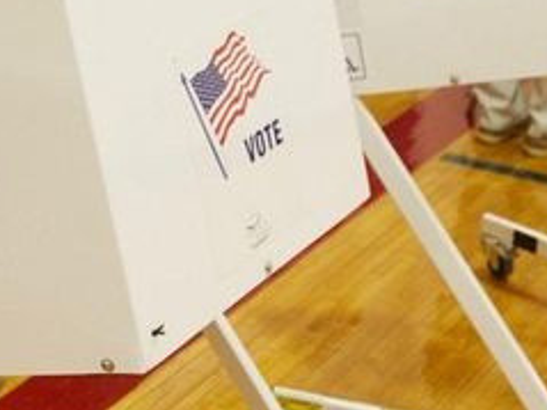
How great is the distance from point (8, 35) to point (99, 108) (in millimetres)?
137

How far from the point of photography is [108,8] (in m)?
1.93

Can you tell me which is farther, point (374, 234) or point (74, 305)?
point (374, 234)

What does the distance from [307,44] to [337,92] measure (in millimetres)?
114

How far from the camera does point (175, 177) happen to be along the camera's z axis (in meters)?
2.06

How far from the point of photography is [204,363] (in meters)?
3.72

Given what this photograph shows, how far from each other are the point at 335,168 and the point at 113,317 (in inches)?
21.1

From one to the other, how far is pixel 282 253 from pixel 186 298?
24 centimetres

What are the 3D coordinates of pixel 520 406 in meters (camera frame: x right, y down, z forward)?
(0.56, 0.45, 3.57)

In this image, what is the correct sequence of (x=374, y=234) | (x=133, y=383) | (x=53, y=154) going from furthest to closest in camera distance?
(x=374, y=234) → (x=133, y=383) → (x=53, y=154)

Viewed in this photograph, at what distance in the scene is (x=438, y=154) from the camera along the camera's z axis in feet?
16.1

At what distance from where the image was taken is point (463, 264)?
3071 mm

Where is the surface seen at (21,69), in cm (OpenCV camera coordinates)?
(-30, -16, 191)

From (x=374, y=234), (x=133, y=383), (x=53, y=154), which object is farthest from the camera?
(x=374, y=234)

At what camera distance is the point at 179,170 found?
6.79ft

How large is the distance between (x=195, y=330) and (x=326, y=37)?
52cm

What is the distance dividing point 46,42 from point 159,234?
30 centimetres

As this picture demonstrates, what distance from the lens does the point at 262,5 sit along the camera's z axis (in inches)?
87.4

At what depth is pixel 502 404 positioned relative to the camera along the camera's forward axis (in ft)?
11.7

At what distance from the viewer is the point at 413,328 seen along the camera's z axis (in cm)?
390

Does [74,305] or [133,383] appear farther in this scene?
[133,383]

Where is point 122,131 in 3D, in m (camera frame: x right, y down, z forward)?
(-0.18, -0.09, 1.96)
